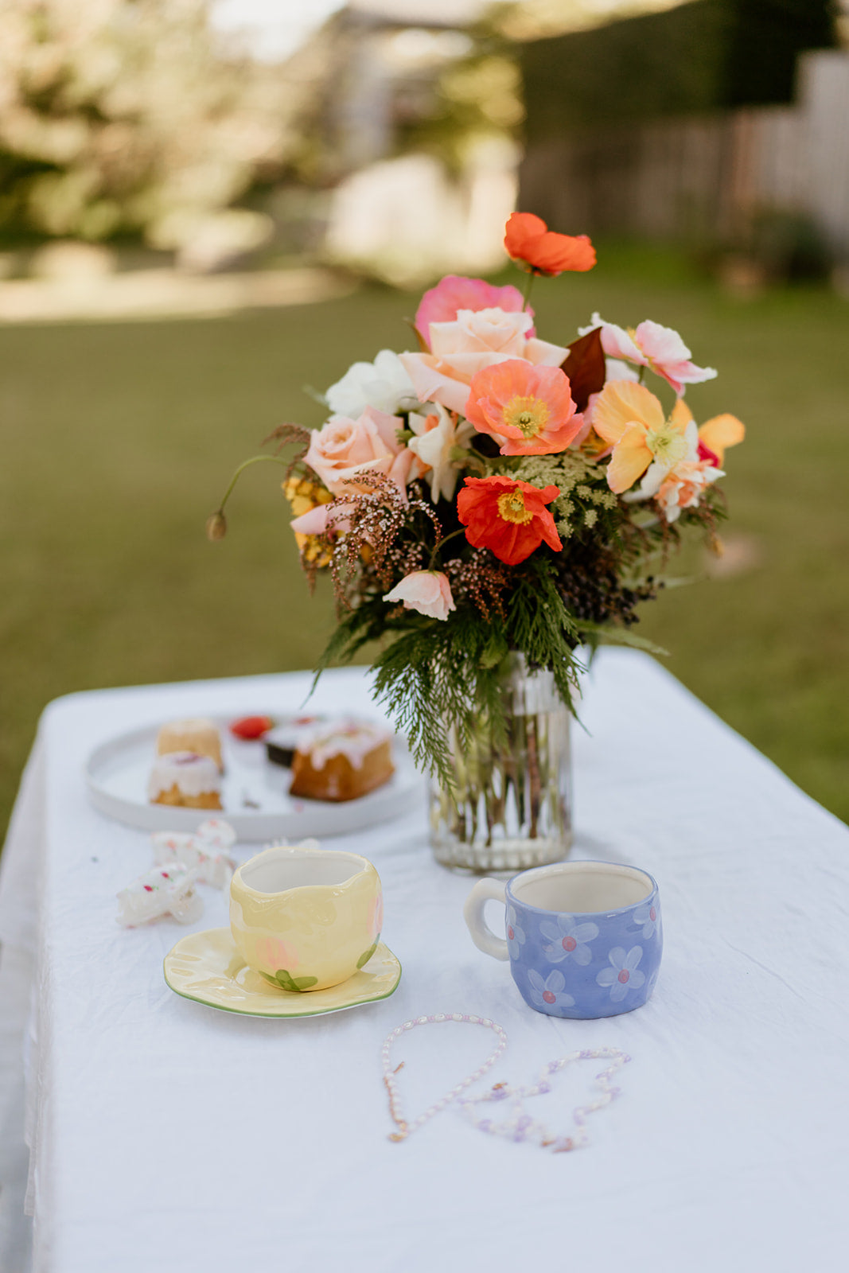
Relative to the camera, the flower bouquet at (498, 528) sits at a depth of 1.18 m.
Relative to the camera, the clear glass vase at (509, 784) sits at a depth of 1.33 m.
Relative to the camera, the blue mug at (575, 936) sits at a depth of 1.12 m.
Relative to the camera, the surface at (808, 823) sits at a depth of 1.41 m.
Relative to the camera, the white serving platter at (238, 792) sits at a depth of 1.50 m.
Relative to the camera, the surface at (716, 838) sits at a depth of 1.40 m.
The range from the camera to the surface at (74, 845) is 1.40 m.
